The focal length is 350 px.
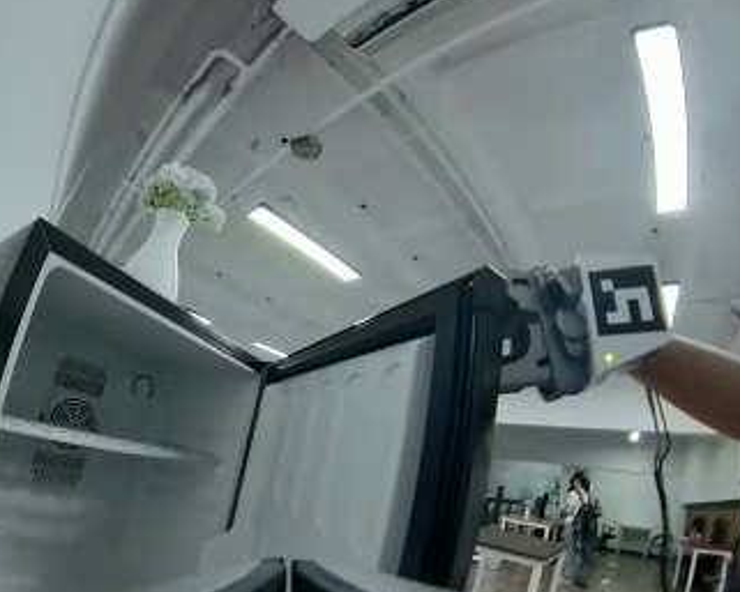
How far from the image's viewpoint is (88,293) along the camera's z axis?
0.290 m

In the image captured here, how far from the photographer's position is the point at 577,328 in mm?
266

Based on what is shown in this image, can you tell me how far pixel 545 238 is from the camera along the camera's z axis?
3636mm

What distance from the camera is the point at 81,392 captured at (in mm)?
403

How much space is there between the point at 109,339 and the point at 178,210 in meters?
0.251

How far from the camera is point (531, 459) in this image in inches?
204.86

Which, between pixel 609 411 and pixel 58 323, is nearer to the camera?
pixel 58 323

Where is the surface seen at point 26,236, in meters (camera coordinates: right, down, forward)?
(-0.278, -0.071, 0.212)

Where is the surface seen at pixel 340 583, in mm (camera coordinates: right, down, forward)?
(-4, 75, 72)

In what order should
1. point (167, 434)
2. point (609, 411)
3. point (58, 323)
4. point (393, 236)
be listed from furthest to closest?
point (609, 411) > point (393, 236) > point (167, 434) > point (58, 323)

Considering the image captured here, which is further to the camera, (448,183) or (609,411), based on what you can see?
(609,411)

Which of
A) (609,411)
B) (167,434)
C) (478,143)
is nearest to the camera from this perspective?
(167,434)

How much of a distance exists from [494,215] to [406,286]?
6.168ft

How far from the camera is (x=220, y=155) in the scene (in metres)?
3.264

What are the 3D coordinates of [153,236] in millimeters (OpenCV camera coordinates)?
(-350, -117, 519)

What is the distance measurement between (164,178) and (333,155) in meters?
2.926

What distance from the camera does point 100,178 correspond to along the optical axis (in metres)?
2.902

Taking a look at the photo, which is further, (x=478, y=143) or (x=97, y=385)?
(x=478, y=143)

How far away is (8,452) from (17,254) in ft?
1.039

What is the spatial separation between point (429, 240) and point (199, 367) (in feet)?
12.643

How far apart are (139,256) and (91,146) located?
106.64 inches

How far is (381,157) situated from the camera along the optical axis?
10.563ft

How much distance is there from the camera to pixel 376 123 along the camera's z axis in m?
2.895
